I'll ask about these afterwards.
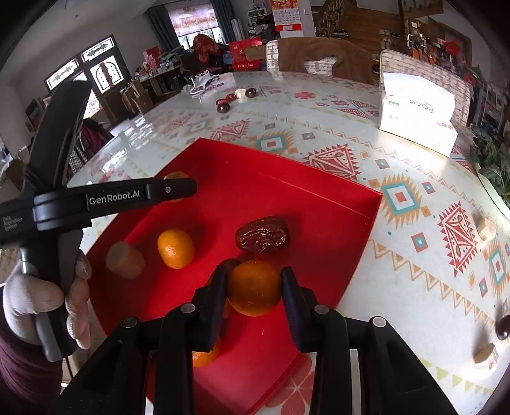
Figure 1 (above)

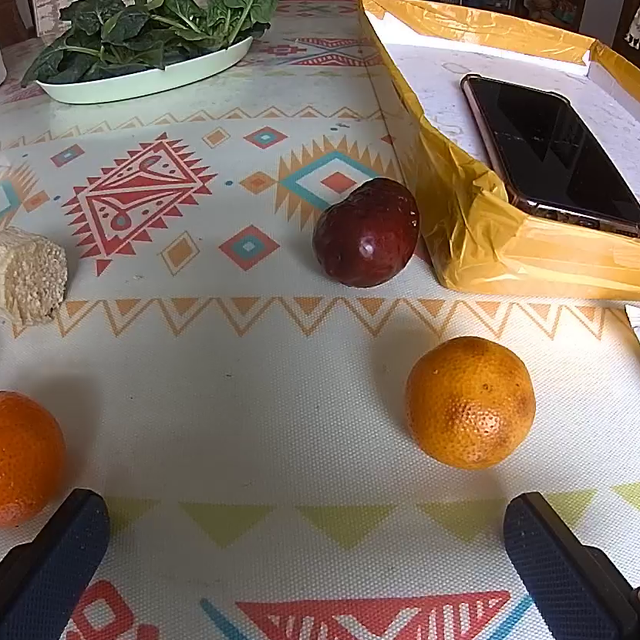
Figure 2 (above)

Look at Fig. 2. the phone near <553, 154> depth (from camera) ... 20.2 cm
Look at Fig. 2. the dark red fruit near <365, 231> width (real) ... 3.1 cm
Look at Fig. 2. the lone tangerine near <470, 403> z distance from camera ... 10.1 cm
